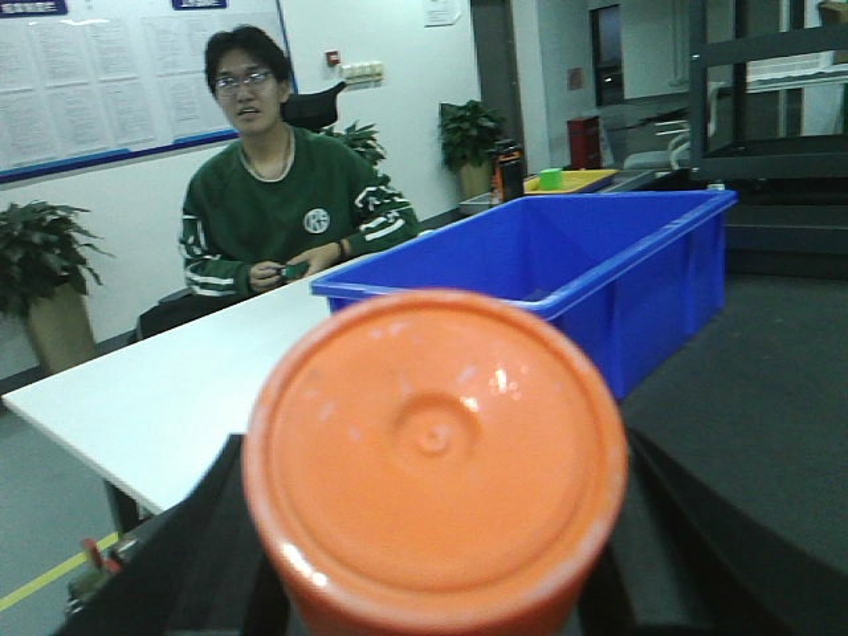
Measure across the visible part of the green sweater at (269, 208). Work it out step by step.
Physical size ≈ 56.0 cm
Edge pixels: (179, 239), (376, 172)
Size in pixels = √((376 - 179)² + (239 - 172)²) = 208 px
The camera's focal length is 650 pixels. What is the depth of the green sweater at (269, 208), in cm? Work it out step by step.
Distance = focal length × physical size / size in pixels = 650 × 56.0 / 208 = 175.0 cm
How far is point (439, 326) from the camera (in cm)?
10.5
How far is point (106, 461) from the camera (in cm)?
84.5
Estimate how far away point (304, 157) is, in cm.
171.5
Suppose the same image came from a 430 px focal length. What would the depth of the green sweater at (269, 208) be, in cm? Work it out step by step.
Distance = focal length × physical size / size in pixels = 430 × 56.0 / 208 = 115.8 cm
